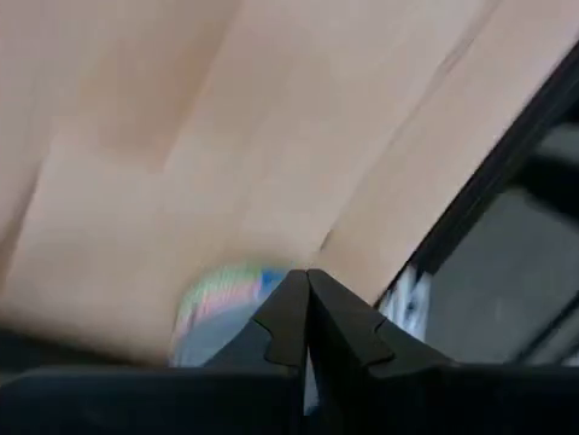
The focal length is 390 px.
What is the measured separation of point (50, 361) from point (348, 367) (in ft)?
0.620

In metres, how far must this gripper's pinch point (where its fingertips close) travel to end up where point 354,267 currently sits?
0.111

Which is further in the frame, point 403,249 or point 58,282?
point 403,249

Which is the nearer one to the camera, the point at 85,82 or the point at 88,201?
the point at 85,82

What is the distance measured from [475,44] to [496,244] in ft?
2.139

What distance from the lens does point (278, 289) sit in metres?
0.090

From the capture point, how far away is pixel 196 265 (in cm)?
19.6

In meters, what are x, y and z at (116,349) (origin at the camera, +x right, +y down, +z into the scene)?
(-0.096, 0.073, 0.210)

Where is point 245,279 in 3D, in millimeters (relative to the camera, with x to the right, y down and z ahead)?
(-22, 31, 195)

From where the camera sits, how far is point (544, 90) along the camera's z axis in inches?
7.49

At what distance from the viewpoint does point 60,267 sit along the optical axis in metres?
0.183

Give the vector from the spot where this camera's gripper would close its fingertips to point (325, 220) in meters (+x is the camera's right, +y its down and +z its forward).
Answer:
(0.012, -0.018, 0.090)

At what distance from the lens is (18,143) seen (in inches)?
6.12

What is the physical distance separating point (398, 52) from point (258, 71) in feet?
0.200

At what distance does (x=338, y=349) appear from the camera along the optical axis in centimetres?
7.2

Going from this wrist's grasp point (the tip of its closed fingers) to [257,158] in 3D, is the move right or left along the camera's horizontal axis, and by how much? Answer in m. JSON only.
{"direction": "left", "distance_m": 0.020}

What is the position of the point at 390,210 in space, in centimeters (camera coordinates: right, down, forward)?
(5.2, -0.3, 20.4)

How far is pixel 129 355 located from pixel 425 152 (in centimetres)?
19.1

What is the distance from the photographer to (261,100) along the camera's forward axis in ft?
0.548

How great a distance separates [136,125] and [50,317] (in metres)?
0.112

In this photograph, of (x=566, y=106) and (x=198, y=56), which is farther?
(x=566, y=106)

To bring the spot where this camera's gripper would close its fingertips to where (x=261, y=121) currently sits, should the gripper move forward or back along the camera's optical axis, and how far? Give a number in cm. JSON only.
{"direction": "forward", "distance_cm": 6.1}

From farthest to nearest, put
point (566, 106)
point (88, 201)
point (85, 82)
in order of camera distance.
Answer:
1. point (566, 106)
2. point (88, 201)
3. point (85, 82)

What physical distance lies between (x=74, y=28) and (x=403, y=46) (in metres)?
0.132

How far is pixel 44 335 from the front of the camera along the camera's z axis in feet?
0.648

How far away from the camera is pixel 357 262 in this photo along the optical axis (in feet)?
0.706

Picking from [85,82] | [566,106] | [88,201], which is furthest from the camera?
[566,106]
